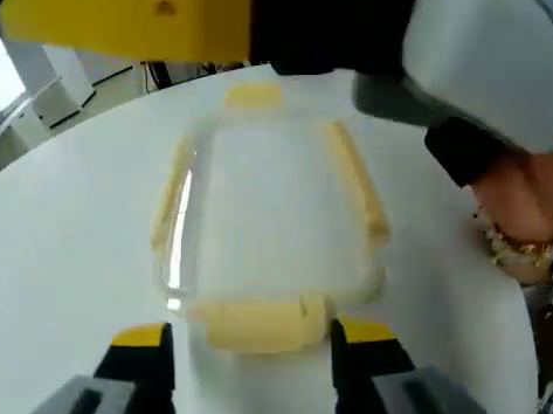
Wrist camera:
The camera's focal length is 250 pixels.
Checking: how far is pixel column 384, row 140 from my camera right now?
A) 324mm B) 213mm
B)
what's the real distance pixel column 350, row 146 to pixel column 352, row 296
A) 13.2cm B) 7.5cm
A)
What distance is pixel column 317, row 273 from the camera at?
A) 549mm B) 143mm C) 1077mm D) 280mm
B)
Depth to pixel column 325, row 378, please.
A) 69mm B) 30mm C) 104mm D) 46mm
C)
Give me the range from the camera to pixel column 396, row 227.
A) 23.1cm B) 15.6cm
B)
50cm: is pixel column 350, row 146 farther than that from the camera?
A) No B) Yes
A)
